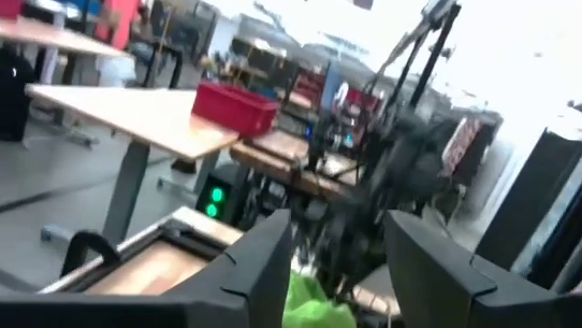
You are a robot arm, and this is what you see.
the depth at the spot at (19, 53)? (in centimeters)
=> 287.8
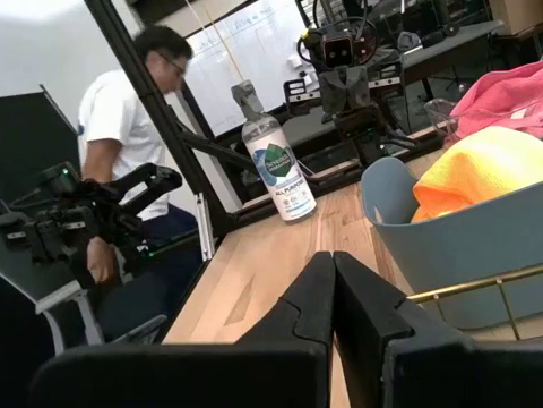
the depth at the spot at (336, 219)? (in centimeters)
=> 63.4
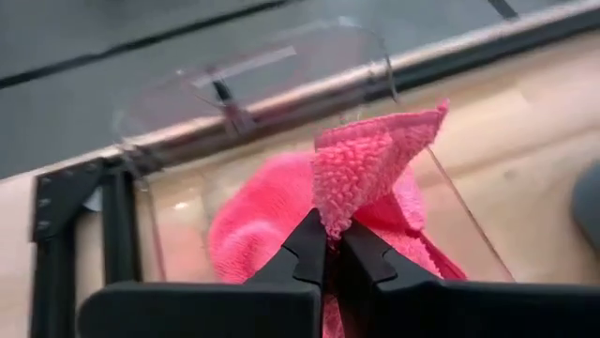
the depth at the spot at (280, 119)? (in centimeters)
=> 28.3
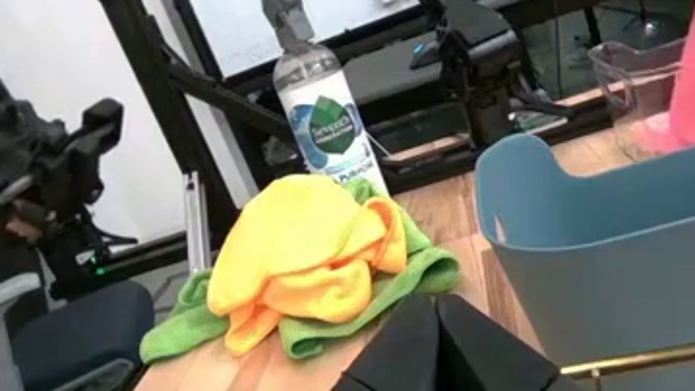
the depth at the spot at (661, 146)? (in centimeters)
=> 58.0
